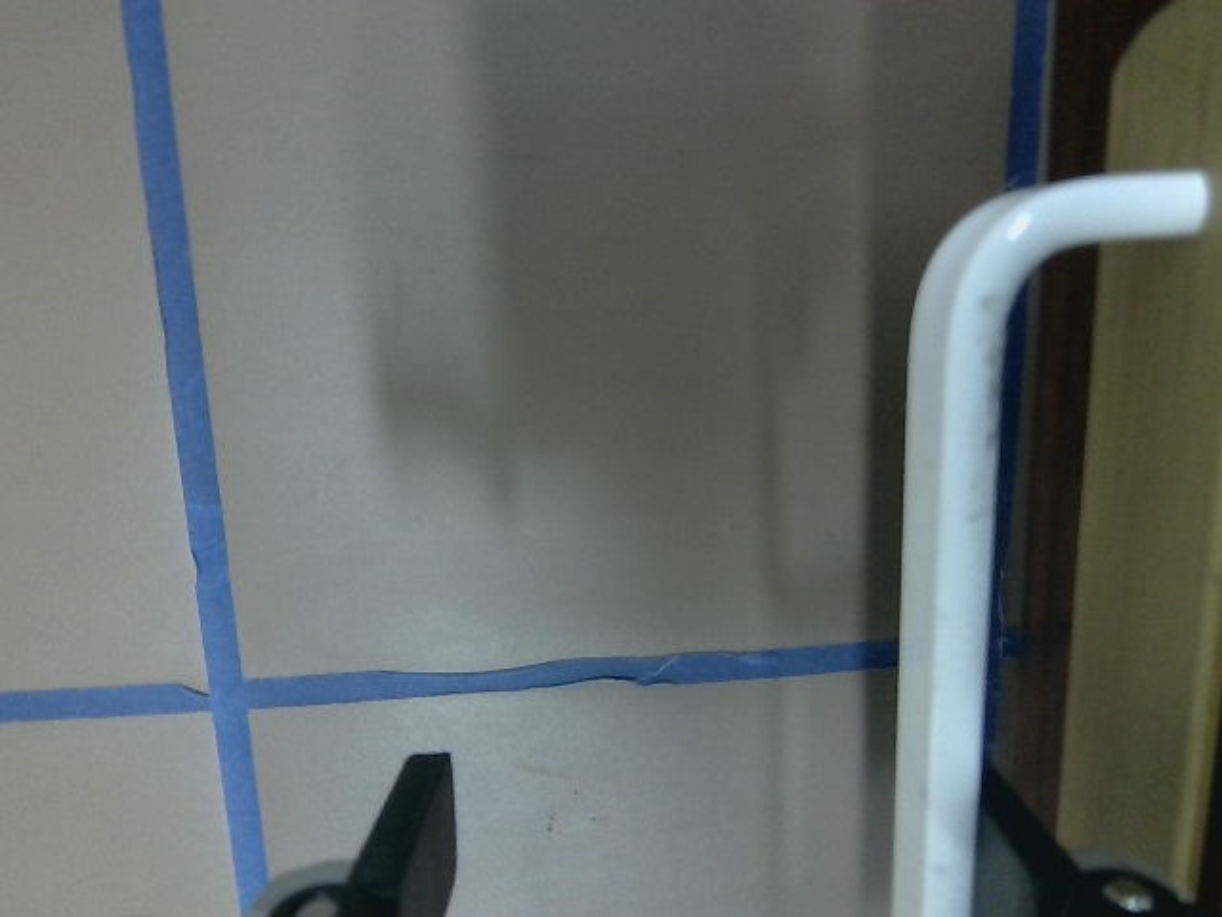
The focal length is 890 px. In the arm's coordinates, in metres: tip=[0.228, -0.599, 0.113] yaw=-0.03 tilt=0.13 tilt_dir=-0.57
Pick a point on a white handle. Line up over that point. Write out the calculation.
White handle: at (978, 268)
Spot straight below the gripper: (614, 578)
Offset right in the picture ≈ 0.047 m
Offset up in the picture ≈ 0.089 m
Picture right, in the arm's axes = (cos(yaw), sin(yaw)) = (cos(-0.03), sin(-0.03)) = (1.000, -0.030)
Picture up, in the arm's axes = (-sin(yaw), cos(yaw)) = (0.030, 1.000)
Move = offset right · picture right + offset up · picture up = 0.047 · (1.000, -0.030) + 0.089 · (0.030, 1.000) = (0.050, 0.088) m
Target = tip + move = (0.228, -0.599) + (0.050, 0.088) = (0.278, -0.511) m
Distance to move = √(0.050² + 0.088²) = 0.101 m
Lined up before moving (within 0.02 m)? 0.101 ≥ 0.02, so no
